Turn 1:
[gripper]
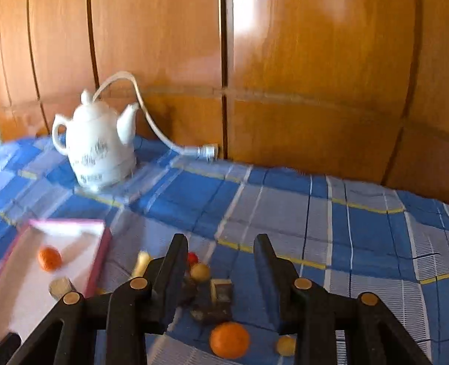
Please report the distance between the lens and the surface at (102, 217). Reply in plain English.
The z-distance from the camera to the surface at (102, 217) is 36.1 cm.
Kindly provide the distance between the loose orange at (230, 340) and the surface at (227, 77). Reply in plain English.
The segment joining the loose orange at (230, 340) and the surface at (227, 77) has a length of 44.3 cm.
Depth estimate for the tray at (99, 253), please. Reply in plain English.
The distance between the lens and the tray at (99, 253) is 26.9 cm.
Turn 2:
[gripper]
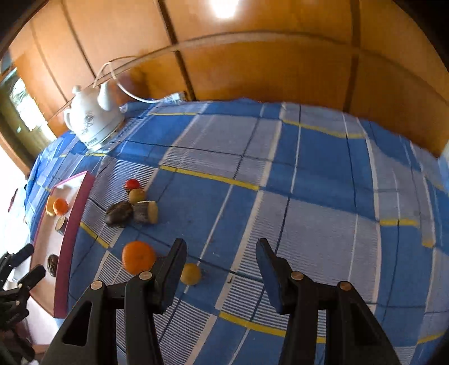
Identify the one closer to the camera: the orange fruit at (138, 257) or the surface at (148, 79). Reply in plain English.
Weighing the orange fruit at (138, 257) against the surface at (148, 79) for camera distance, the nearer is the orange fruit at (138, 257).
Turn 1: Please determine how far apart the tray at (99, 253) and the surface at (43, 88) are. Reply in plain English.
The surface at (43, 88) lies at a distance from the tray at (99, 253) of about 74.6 cm.
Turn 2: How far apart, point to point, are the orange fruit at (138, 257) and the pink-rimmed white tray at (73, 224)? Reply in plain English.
distance from the orange fruit at (138, 257) to the pink-rimmed white tray at (73, 224) is roughly 18.4 cm
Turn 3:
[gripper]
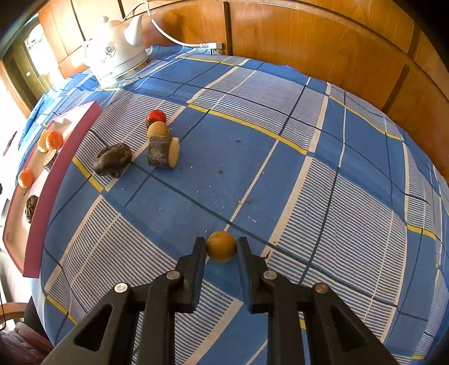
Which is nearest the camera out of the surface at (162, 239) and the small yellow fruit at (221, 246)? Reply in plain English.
Between the surface at (162, 239) and the small yellow fruit at (221, 246), the one that comes first in depth is the small yellow fruit at (221, 246).
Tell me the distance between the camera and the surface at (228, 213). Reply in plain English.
From the viewpoint of this photo, the surface at (228, 213) is 14.6 cm away.
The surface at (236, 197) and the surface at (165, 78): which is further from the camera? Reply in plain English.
Between the surface at (236, 197) and the surface at (165, 78), the more distant from the lens is the surface at (165, 78).
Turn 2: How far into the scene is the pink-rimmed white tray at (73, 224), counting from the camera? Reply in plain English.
From where the picture was taken, the pink-rimmed white tray at (73, 224) is about 22.0 cm away.
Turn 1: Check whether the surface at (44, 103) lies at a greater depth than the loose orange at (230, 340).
yes
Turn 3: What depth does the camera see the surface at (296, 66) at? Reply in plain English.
The z-distance from the camera to the surface at (296, 66) is 26.4 cm.
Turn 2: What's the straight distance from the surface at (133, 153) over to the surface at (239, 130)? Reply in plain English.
As the crow flies, the surface at (133, 153) to the surface at (239, 130) is 21.0 cm.
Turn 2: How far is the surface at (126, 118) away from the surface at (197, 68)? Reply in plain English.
The surface at (126, 118) and the surface at (197, 68) are 26.5 cm apart.
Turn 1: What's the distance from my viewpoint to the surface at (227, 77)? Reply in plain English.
Seen from the camera, the surface at (227, 77) lies at a depth of 43.2 cm.
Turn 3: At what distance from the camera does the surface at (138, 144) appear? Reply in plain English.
The camera depth at the surface at (138, 144) is 18.6 cm.
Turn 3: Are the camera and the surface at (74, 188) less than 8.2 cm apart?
no
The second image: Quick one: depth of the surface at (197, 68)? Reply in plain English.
The surface at (197, 68) has a depth from the camera of 32.6 cm.
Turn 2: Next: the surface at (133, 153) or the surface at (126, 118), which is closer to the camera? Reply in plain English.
Of the two, the surface at (133, 153) and the surface at (126, 118), the one nearest the camera is the surface at (133, 153).
